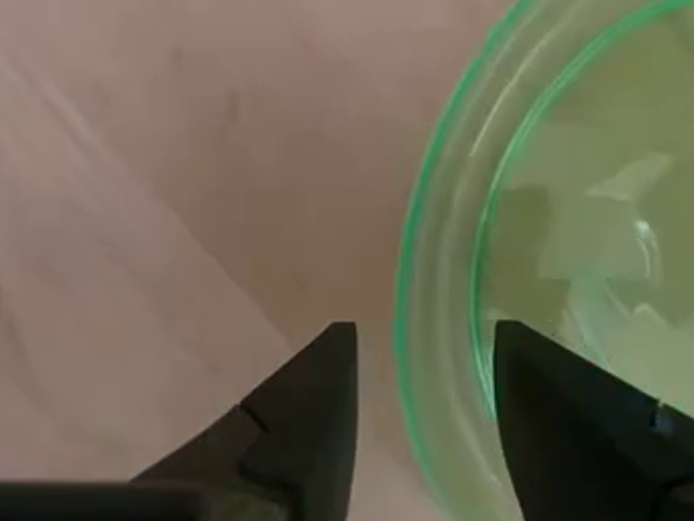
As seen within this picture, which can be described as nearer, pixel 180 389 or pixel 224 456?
pixel 224 456

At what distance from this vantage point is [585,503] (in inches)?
2.86

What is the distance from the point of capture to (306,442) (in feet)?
0.216

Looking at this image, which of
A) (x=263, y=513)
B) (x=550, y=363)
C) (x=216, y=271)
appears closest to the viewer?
(x=263, y=513)

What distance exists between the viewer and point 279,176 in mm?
108

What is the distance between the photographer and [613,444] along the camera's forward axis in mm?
66

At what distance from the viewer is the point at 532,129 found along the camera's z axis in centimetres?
11.0

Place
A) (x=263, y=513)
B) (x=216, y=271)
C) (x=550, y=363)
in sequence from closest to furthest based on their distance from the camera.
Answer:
(x=263, y=513)
(x=550, y=363)
(x=216, y=271)

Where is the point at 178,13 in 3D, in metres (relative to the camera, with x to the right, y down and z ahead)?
(-0.026, -0.038, 0.101)

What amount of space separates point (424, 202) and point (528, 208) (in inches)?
0.72

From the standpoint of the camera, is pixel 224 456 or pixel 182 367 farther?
pixel 182 367

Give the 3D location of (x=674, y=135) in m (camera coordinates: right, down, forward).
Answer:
(0.057, -0.022, 0.112)

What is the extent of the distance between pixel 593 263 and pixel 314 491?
2.82 inches

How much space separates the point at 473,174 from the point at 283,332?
0.042 m

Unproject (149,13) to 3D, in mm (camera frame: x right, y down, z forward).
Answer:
(-30, -38, 100)

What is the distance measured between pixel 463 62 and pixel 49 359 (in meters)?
0.084

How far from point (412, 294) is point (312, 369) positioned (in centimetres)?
3.4

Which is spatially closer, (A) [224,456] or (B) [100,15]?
(A) [224,456]

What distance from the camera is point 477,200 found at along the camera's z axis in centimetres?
11.2

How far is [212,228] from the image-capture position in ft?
0.357

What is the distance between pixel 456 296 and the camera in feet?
0.379

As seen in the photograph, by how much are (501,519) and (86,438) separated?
7.8cm

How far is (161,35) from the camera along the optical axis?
10.1 centimetres
